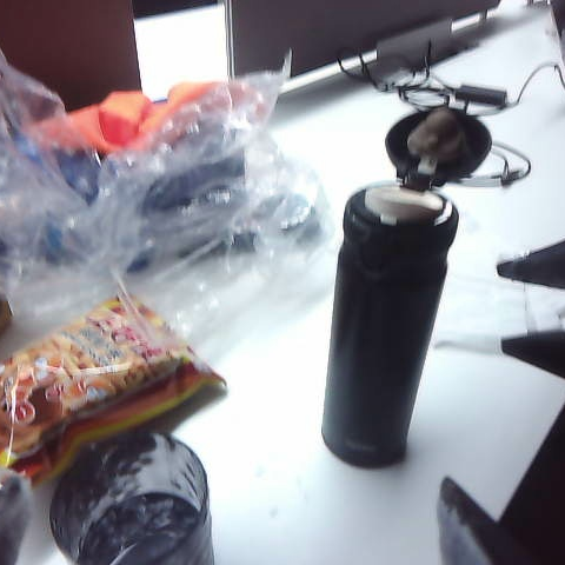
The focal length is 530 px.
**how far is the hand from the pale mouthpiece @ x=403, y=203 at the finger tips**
Approximately 22.0 cm.

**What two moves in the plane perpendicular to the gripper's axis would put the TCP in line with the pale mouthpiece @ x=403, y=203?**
7.4 cm to the right, 2.1 cm down.

